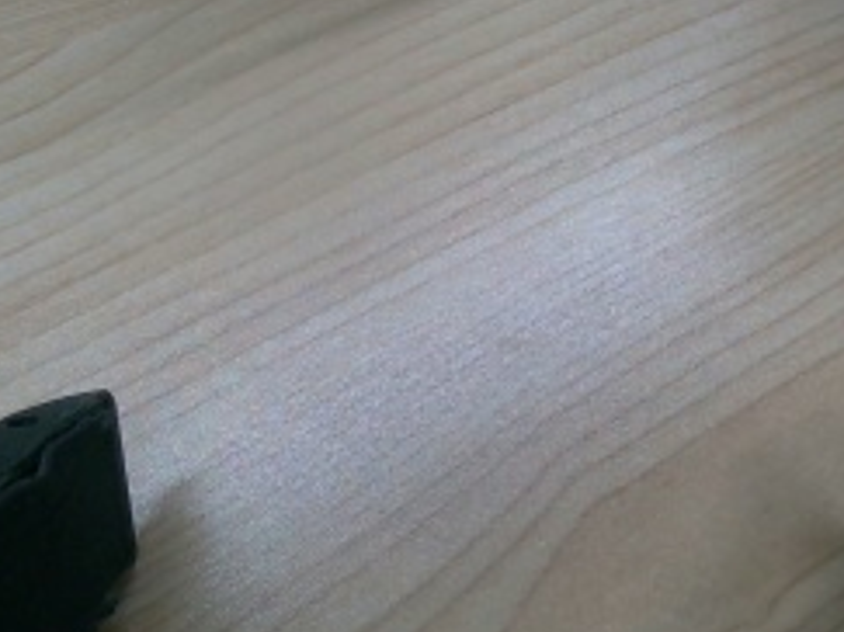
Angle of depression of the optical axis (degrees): 59
